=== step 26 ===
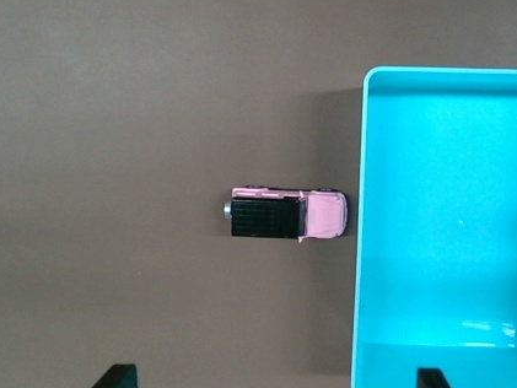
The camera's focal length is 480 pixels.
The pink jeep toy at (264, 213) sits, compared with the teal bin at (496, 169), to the left in the photo.
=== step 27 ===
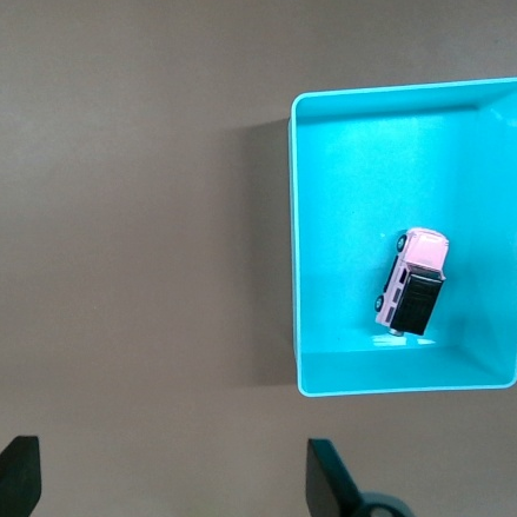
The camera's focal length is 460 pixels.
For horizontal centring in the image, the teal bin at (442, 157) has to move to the left.
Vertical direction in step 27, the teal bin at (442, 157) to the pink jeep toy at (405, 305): down.
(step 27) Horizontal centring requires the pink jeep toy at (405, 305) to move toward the left.
